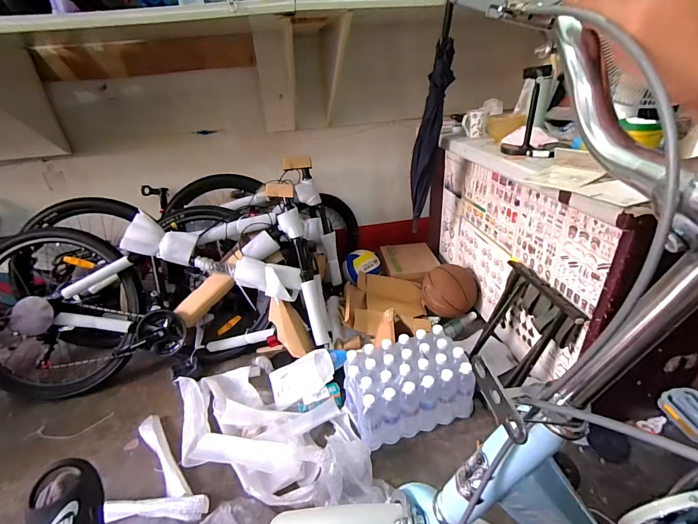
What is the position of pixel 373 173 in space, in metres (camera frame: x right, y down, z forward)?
(0.138, -0.504, 1.968)

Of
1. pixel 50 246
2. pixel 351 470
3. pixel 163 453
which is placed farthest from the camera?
pixel 50 246

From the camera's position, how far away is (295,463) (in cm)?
96.8

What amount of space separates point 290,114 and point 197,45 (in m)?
0.46

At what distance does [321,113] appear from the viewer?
1.74m

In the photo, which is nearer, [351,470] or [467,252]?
[351,470]

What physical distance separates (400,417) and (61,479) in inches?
30.75

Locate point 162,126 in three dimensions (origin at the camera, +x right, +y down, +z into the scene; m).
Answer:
(-0.888, -0.644, 1.646)

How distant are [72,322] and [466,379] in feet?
4.52

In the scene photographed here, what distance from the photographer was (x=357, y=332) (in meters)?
1.46

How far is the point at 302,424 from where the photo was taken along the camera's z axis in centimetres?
108.8

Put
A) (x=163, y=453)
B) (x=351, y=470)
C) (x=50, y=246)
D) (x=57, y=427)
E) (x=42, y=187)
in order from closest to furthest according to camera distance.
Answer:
(x=351, y=470) → (x=163, y=453) → (x=57, y=427) → (x=50, y=246) → (x=42, y=187)

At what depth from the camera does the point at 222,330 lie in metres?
1.41

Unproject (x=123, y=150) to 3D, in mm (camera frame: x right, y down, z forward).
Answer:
(-1056, -524, 1617)

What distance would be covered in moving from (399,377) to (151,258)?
102.1cm

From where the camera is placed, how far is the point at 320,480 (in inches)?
34.09

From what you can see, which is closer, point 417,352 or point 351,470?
point 351,470

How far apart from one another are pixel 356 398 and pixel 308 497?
0.27 m

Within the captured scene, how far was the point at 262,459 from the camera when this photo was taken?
38.55 inches

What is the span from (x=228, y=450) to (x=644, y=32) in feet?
3.86

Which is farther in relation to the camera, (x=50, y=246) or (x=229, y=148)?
(x=229, y=148)

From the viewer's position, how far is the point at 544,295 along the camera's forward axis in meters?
1.04

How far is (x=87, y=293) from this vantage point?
1370 millimetres
